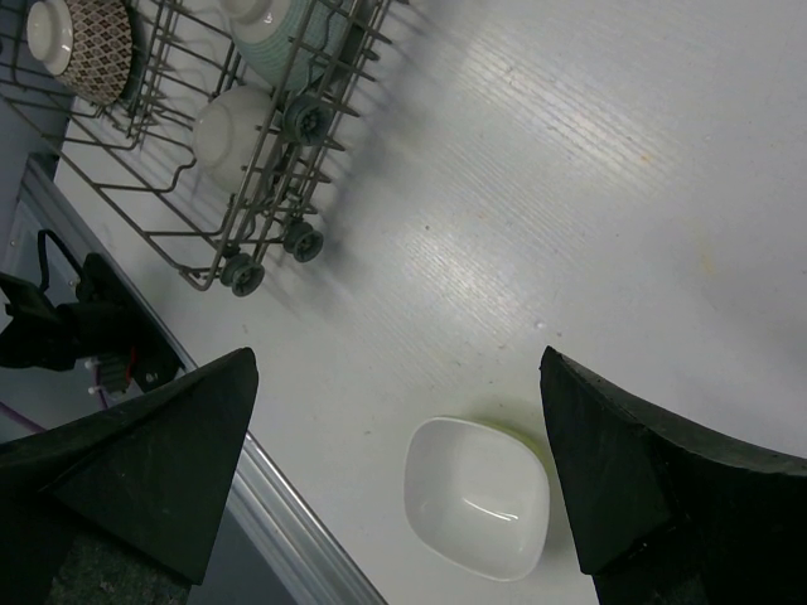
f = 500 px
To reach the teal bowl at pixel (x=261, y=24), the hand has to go left.
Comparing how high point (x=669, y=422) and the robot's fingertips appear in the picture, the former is lower.
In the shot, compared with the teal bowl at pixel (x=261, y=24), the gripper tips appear lower.
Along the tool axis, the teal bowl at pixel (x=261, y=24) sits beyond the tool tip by 0.30 metres.
